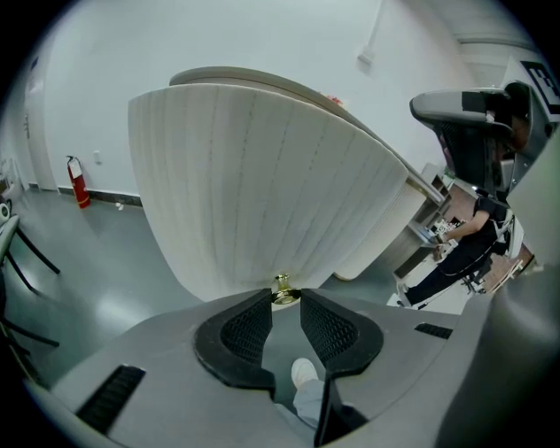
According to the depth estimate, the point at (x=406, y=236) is 96 cm from the camera.
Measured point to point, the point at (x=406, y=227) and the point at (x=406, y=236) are 8 cm apart.
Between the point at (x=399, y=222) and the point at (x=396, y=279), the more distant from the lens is the point at (x=396, y=279).
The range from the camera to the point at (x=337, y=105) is 17 cm.
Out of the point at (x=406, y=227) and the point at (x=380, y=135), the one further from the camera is the point at (x=406, y=227).
